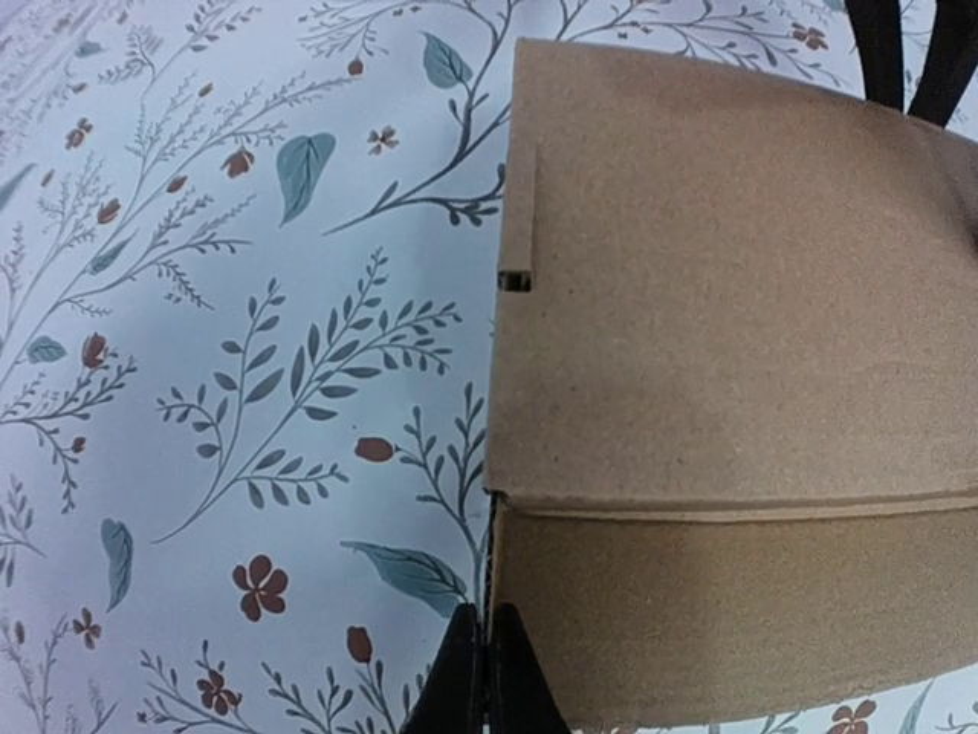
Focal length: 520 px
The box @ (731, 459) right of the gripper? yes
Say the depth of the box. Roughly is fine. 7 centimetres
